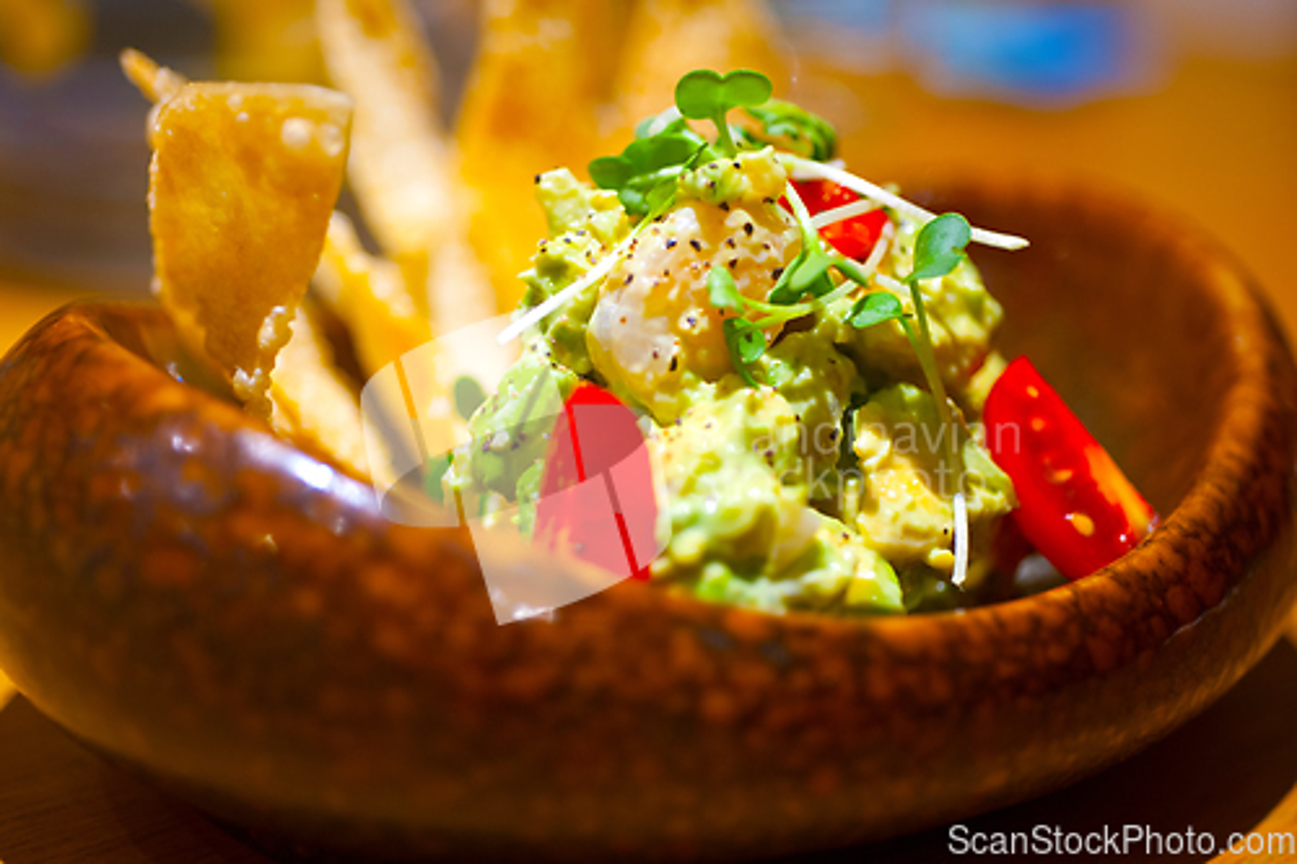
**Question:** From the camera's point of view, which is nearer: the point at 315,670 or the point at 652,367? Use a full sentence.
**Answer:** Of the two, the point at 315,670 and the point at 652,367, the one nearest the camera is the point at 315,670.

**Question:** Roughly how far is the shrimp at 678,304 from the tortilla chip at 239,214 in the actual scene? Use a full sentence.
**Answer:** Between the shrimp at 678,304 and the tortilla chip at 239,214, the distance is 7.0 cm.

**Question:** Please report the distance between the lens and the shrimp. Use a full sentence.
**Answer:** From the look of it, the shrimp is 22.3 cm from the camera.

